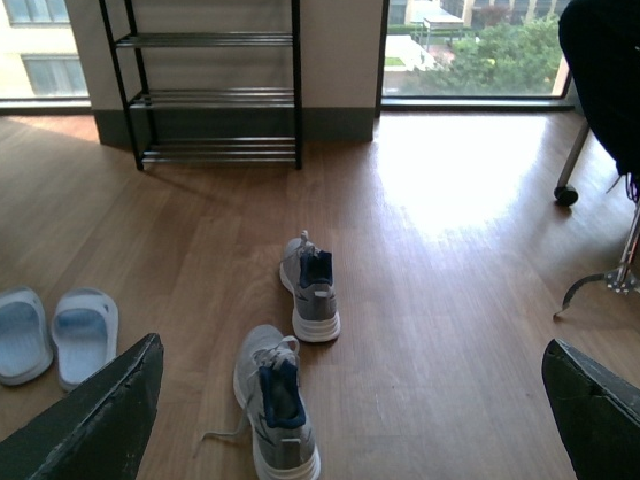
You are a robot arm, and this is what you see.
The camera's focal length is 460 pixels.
I'd like the distance from the camera to point (547,190). -> about 1.34 m
What's the depth of point (262,464) in this frame? -> about 0.59 m
Any idea how far point (97,129) is from point (262,464)? -> about 1.38 m
For this image, determine the depth of point (333,175). -> about 1.40 m
Determine whether point (201,371) is positioned at a distance of less than 0.36 m from the camera. Yes or no? -> no
Taking depth into account, what's the distance between point (547,190) and point (201,371)? -> about 1.11 m
Based on this photo, what's the distance between point (124,90) and point (624,294)? -> about 1.43 m
How much greater is the camera distance to point (124,90) than to point (624,294)? -> about 0.44 m
